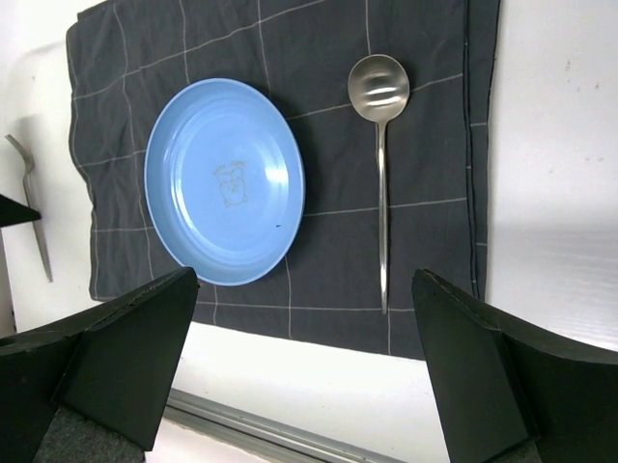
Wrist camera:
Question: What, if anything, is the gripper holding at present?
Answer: The gripper is not holding anything.

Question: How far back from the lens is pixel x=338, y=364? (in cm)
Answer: 36.3

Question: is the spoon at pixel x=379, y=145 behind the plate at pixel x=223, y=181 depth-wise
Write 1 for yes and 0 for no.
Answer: 0

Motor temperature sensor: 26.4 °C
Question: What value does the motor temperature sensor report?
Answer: 26.4 °C

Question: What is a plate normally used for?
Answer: A plate is normally used for serving or holding food.

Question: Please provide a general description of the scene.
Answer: A blue plate and a metal spoon rest on a dark cloth with light grid lines, which is spread over a white surface. Another metal utensil lies off the cloth at the left, near a dark pointed object. The black jaws of a gripper are visible at the bottom of the view.

